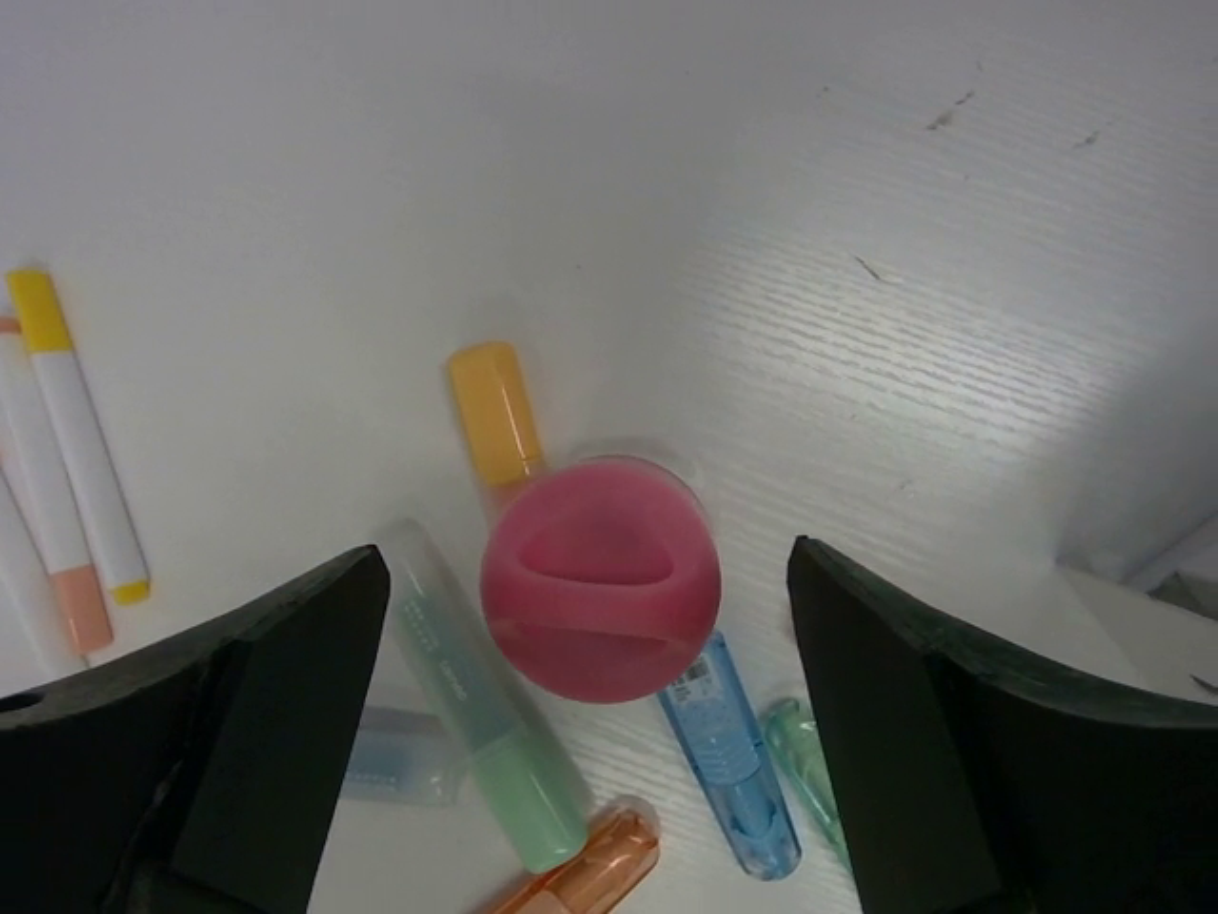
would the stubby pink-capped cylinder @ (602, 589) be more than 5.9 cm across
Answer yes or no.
no
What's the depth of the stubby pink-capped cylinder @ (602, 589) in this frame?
11.6 cm
